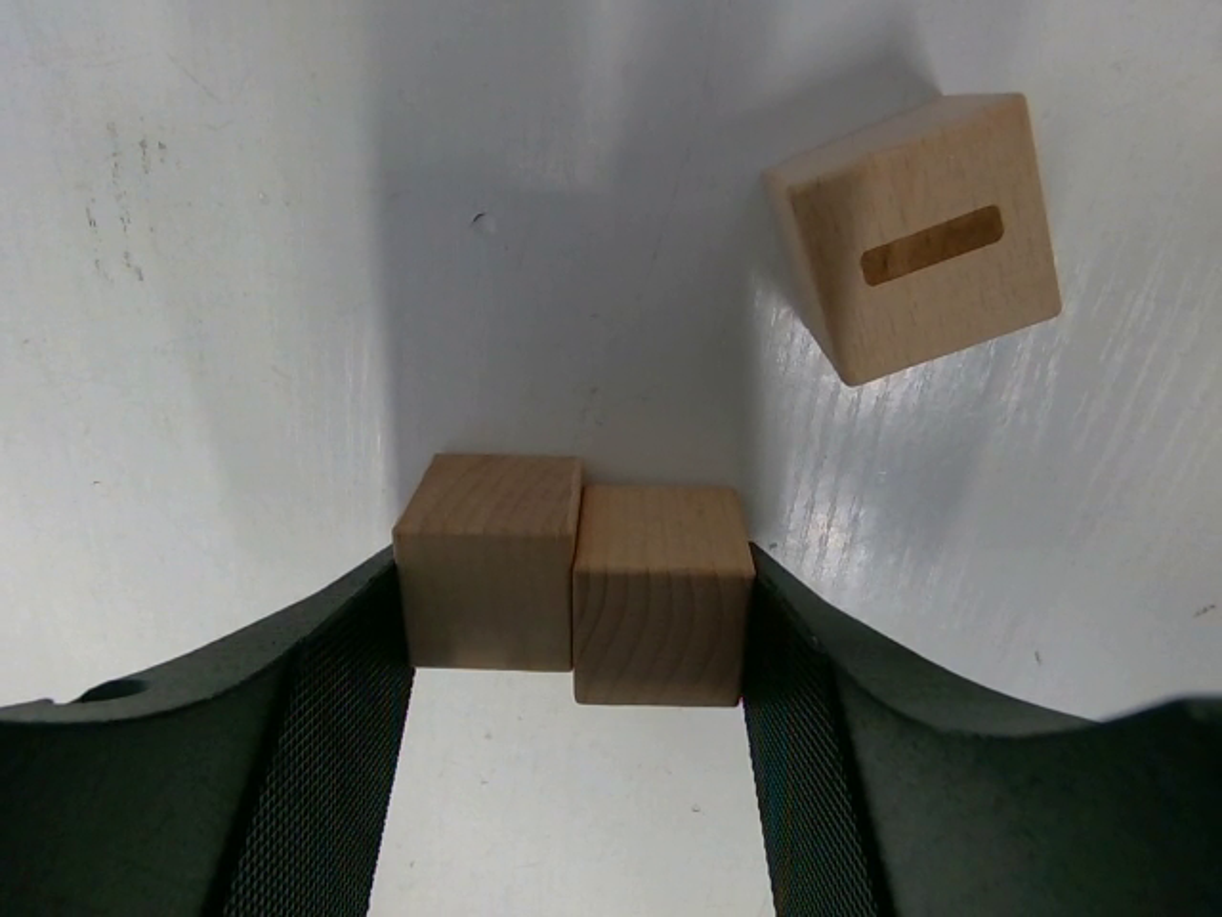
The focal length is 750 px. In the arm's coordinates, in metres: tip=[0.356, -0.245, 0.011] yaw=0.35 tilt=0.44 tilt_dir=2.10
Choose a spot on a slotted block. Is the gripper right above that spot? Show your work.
Slotted block: pixel (917, 239)
Spot straight below the gripper: (578, 552)
Offset right in the picture ≈ 0.047 m
Offset up in the picture ≈ 0.066 m
Picture right, in the arm's axes = (cos(yaw), sin(yaw)) = (cos(0.35), sin(0.35)) = (0.939, 0.343)
Picture up, in the arm's axes = (-sin(yaw), cos(yaw)) = (-0.343, 0.939)
Move = offset right × picture right + offset up × picture up = 0.047 × (0.939, 0.343) + 0.066 × (-0.343, 0.939) = (0.021, 0.078) m
Goal = tip + move = (0.356, -0.245) + (0.021, 0.078) = (0.377, -0.167) m
Length of the move = √(0.021² + 0.078²) = 0.081 m
Lined up (within 0.02 m)? 0.081 ≥ 0.02, so no
